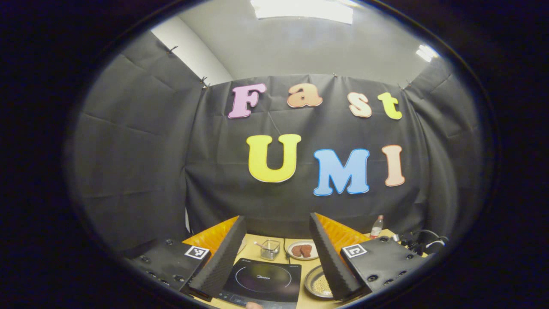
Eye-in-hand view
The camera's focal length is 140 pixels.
- What's the distance to pixel 205,198 from the camera position in cm?
- Depth: 85.8 cm.
- What's the distance to pixel 279,69 from the camera position in cm?
- Depth: 226.6 cm.
- What's the distance to pixel 240,91 from the camera position in cm?
- Depth: 109.3 cm.
- What's the distance to pixel 355,247 from the camera position in cm?
- Depth: 6.1 cm.
- What's the distance to pixel 220,117 from the camera position in cm?
- Depth: 104.3 cm.
